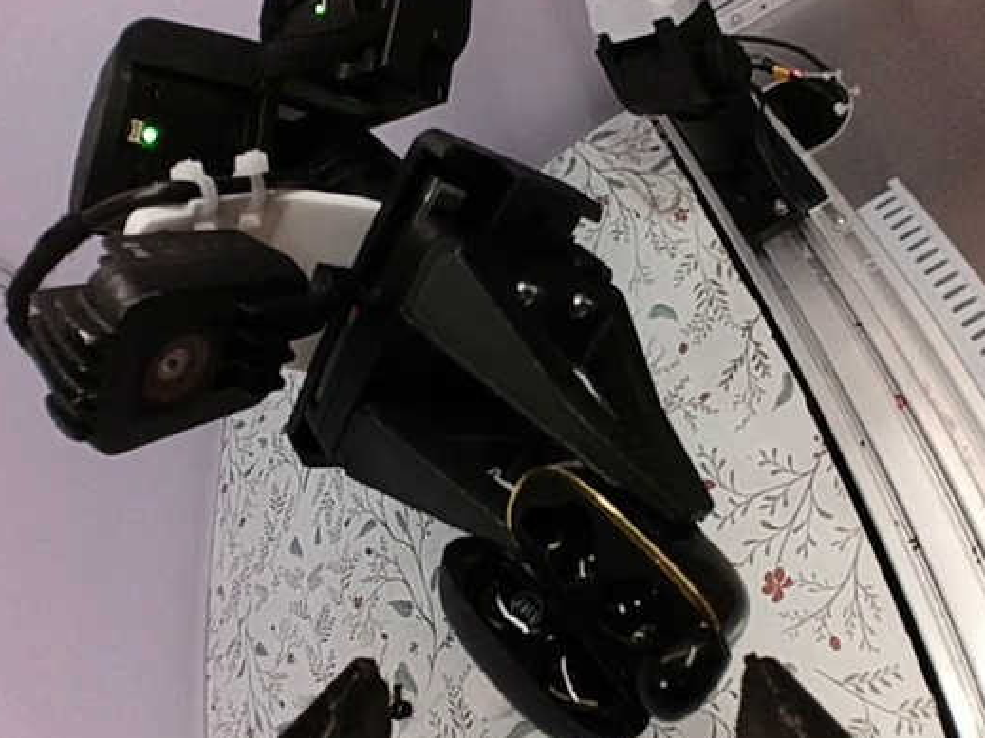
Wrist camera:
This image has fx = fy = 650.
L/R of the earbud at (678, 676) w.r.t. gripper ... Right
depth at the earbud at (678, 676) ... 9.9 cm
